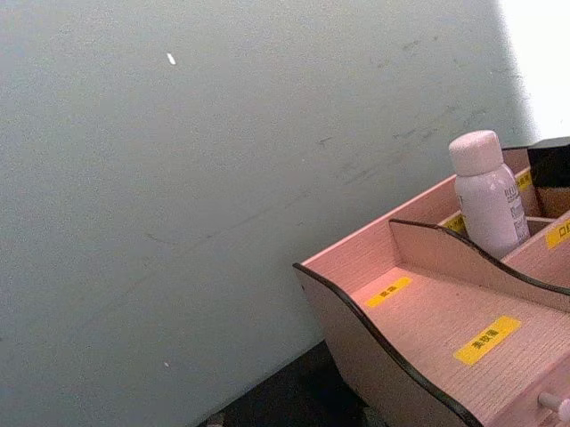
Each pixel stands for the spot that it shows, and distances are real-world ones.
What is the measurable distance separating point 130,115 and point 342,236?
0.27 m

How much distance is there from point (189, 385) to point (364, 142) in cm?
35.1

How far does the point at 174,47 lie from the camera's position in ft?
1.08

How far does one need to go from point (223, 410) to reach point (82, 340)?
0.18 meters

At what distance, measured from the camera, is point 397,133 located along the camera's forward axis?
432 millimetres

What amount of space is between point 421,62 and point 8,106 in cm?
43.1

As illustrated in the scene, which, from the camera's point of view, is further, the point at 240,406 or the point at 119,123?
the point at 240,406

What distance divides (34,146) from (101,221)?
8.6cm

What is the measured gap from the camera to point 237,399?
412 mm

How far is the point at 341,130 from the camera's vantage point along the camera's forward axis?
40.6 cm

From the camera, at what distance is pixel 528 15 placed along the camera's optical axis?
1.536 ft

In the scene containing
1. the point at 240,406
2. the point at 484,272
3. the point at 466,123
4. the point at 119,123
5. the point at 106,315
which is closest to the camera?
the point at 484,272

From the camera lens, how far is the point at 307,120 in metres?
0.39

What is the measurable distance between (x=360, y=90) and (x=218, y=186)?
0.20 meters

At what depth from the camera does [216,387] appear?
415mm

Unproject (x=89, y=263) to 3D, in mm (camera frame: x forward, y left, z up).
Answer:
(342, 193, -55)

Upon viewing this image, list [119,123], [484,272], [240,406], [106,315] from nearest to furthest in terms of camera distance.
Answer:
[484,272]
[119,123]
[106,315]
[240,406]

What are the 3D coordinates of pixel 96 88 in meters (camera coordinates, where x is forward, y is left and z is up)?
(0.315, 0.172, 0.109)

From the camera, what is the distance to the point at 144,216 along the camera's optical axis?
1.152 feet

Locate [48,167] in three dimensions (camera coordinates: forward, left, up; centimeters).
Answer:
(31.5, 21.5, 3.7)

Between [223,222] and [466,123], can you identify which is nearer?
[223,222]

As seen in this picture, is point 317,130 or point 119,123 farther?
point 317,130

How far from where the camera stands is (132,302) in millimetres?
363
